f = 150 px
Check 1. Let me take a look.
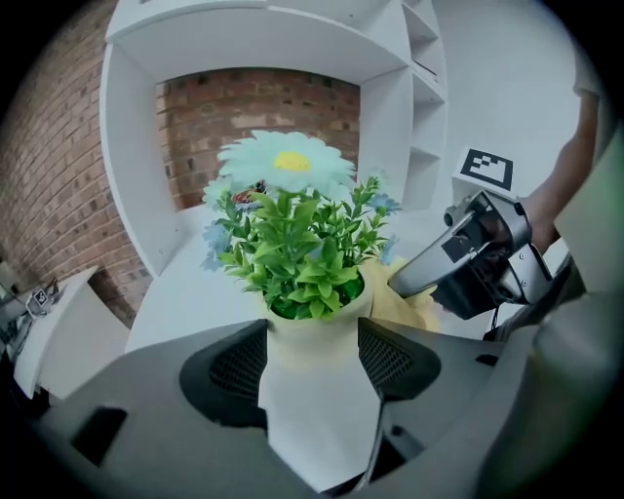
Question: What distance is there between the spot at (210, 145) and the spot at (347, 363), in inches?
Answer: 25.9

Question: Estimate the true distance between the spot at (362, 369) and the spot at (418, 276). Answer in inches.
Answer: 4.6

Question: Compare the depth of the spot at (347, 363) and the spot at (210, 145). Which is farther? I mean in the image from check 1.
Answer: spot at (210, 145)

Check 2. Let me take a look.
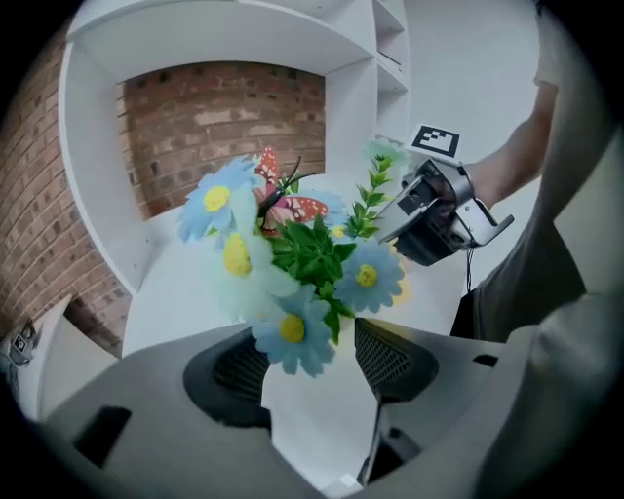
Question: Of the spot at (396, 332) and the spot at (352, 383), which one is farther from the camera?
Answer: spot at (352, 383)

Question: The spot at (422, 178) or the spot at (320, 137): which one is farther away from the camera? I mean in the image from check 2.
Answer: spot at (320, 137)

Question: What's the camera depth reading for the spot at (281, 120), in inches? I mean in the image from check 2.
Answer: 18.3

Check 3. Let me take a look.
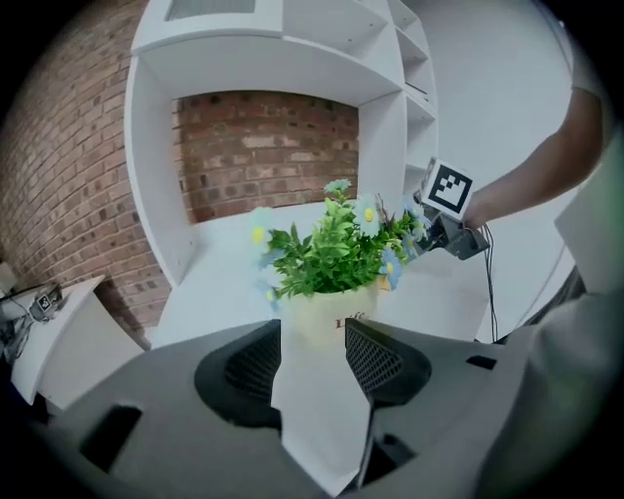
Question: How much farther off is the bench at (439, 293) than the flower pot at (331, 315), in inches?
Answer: 3.0

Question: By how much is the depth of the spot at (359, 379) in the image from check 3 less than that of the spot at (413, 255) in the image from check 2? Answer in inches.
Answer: 4.0

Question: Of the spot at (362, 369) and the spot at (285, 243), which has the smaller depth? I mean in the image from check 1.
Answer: spot at (285, 243)

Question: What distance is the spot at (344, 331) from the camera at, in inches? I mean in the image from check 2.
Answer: 6.5

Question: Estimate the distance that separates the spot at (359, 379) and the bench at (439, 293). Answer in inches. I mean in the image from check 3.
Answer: 10.8

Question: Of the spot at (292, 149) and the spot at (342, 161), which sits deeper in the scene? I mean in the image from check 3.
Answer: spot at (342, 161)

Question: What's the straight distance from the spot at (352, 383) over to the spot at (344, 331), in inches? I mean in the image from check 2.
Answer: 2.4

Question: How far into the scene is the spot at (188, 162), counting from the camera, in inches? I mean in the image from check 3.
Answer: 15.0

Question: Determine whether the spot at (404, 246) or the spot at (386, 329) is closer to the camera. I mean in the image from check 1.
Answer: spot at (386, 329)

